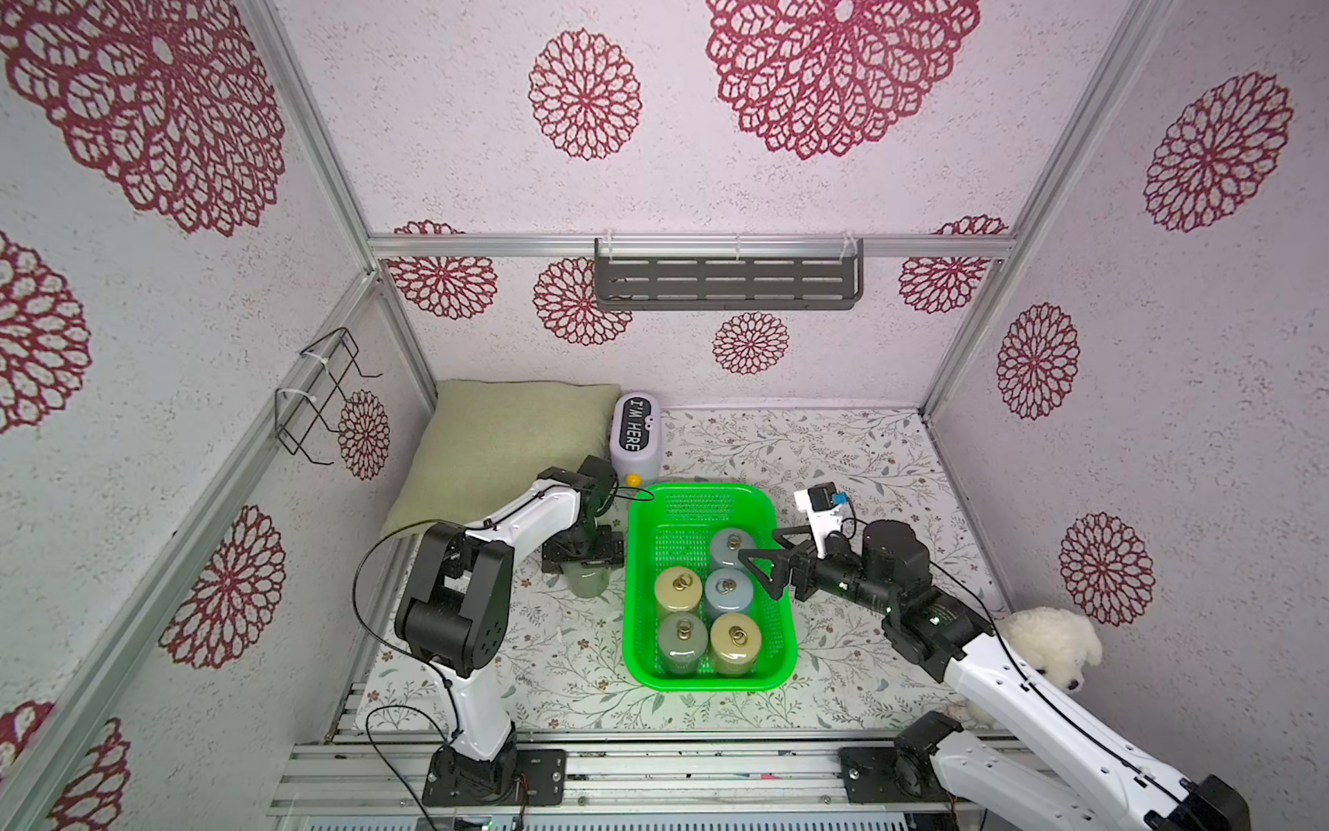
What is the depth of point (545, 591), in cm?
95.2
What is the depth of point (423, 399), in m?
1.21
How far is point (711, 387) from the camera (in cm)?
124.0
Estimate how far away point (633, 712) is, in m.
0.82
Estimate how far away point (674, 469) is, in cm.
113.3
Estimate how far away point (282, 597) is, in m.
0.77
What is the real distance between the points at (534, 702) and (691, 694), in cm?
25.3
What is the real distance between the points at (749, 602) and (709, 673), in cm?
13.6
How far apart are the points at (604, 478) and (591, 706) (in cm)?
36.7
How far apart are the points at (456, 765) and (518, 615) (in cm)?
28.9
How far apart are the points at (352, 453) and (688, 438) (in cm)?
67.5
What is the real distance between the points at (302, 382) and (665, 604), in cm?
65.0
